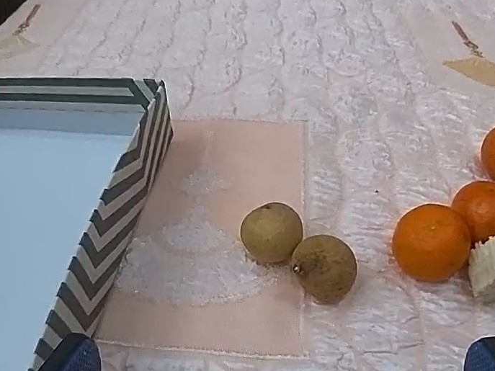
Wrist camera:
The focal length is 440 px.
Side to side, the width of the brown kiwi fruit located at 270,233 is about 24 millimetres.
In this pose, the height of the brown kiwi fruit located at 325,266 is 21 millimetres.
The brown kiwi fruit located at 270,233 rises 21 millimetres from the bed.
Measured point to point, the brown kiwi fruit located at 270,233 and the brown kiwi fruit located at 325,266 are 25 millimetres apart.
